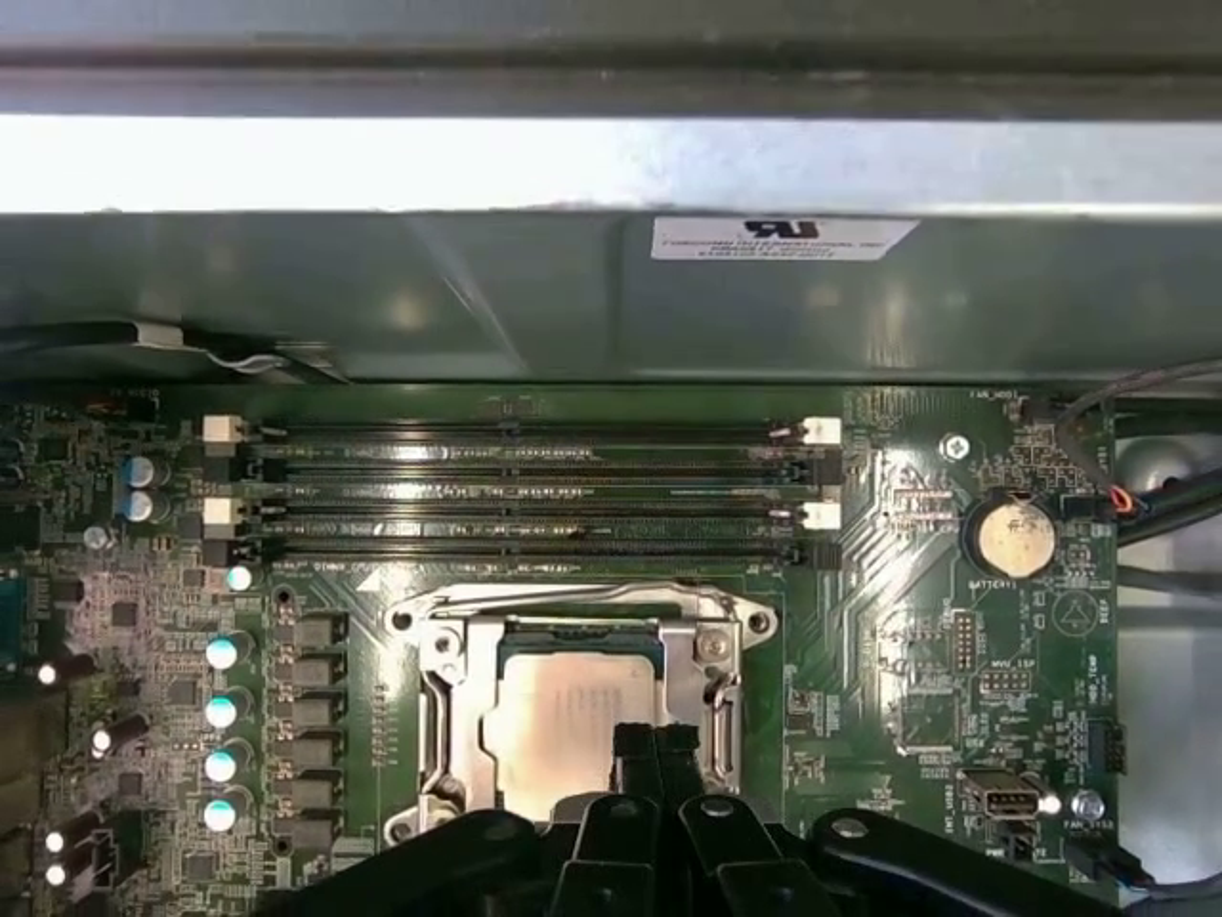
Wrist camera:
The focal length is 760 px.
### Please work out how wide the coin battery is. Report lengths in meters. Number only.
0.024

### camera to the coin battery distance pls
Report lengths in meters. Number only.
0.194

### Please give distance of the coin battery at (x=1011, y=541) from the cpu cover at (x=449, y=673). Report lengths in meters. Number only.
0.150

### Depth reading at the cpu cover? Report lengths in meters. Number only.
0.198

